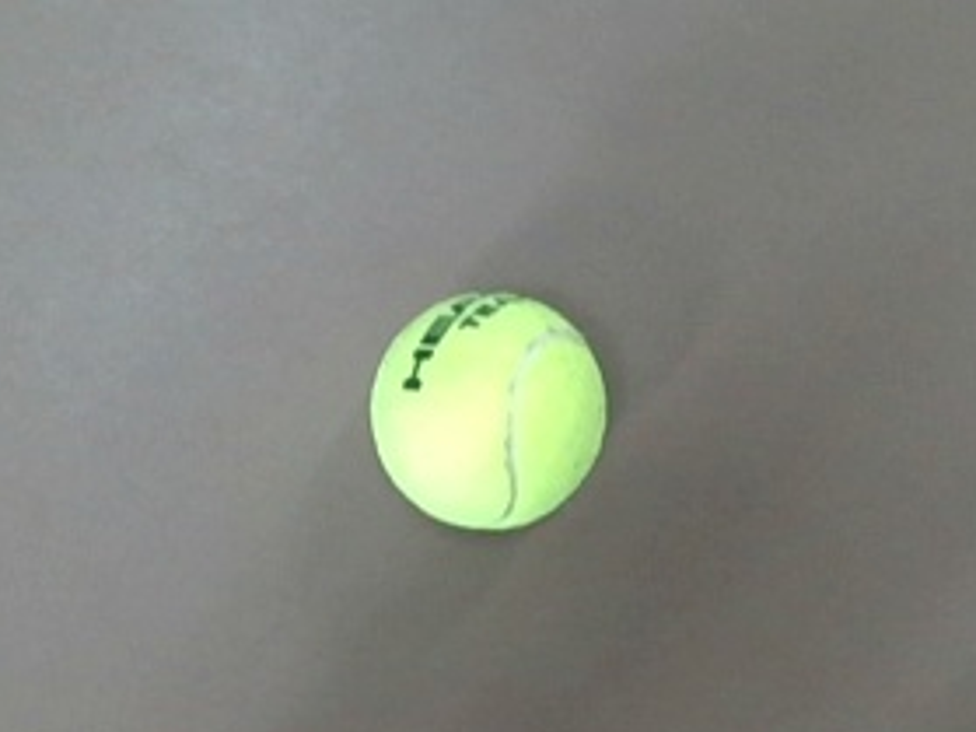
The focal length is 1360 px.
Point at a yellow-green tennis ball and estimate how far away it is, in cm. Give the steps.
Position in the image: (491, 380)
Edge pixels: (488, 292), (488, 527)
Apparent size = 527 - 292 = 235 px
Actual size: about 6.3 cm
Depth = focal length * actual size / apparent size = 1360 * 6.3 / 235 = 36.5 cm
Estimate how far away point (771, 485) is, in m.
0.416
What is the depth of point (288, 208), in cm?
39.7
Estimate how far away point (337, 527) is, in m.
0.415
